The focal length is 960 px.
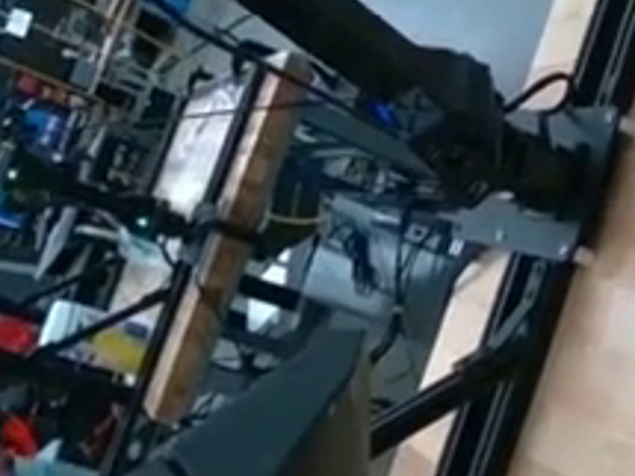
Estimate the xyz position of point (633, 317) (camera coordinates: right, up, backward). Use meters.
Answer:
(0.219, -0.055, -0.639)

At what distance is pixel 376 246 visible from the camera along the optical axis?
281.6 cm

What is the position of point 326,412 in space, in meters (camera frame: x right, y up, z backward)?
(0.001, -0.015, -0.083)

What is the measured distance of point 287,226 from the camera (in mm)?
3344

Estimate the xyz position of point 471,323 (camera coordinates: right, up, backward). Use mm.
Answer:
(137, -74, -833)

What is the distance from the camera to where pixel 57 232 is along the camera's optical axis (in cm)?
346.6

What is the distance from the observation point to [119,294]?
8.017 ft

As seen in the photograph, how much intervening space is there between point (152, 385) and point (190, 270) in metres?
0.239

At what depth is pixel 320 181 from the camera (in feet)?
10.709

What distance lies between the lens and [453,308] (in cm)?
88.2

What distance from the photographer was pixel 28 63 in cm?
567.9

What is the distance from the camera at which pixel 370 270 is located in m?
2.764

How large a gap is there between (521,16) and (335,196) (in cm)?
84.8

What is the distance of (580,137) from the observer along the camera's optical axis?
0.725m
